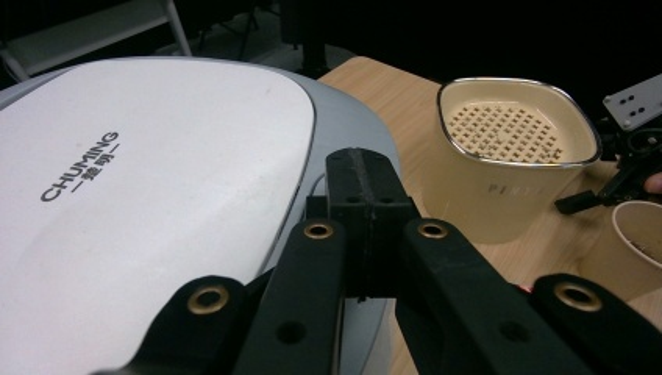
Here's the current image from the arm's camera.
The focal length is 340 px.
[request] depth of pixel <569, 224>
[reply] The camera is 40.8 cm from pixel <569, 224>.
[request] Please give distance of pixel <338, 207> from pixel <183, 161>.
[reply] roughly 7.8 cm
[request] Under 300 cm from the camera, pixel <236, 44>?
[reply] yep
